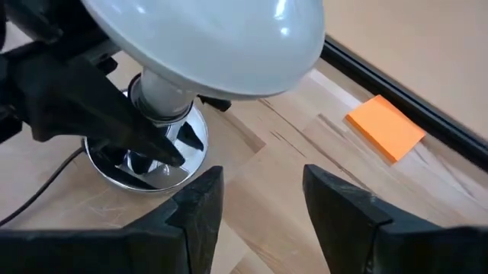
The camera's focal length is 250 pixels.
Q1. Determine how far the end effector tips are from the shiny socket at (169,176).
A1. 13.3 cm

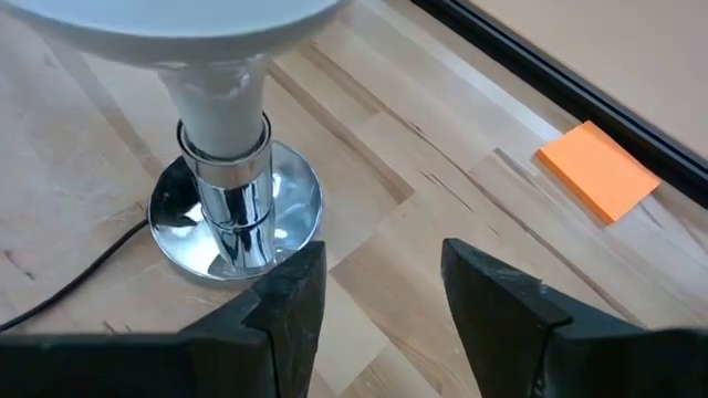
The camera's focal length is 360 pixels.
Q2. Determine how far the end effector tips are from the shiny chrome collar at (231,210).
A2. 9.5 cm

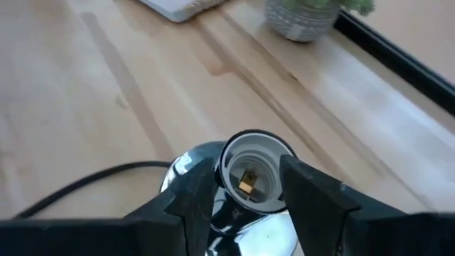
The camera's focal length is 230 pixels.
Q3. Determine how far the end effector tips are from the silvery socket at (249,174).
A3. 1.1 cm

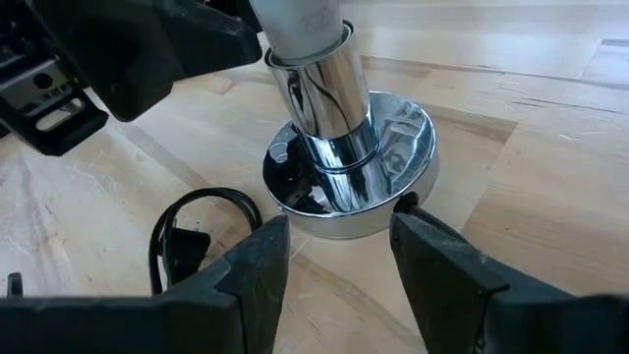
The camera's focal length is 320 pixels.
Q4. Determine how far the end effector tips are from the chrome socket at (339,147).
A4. 4.8 cm

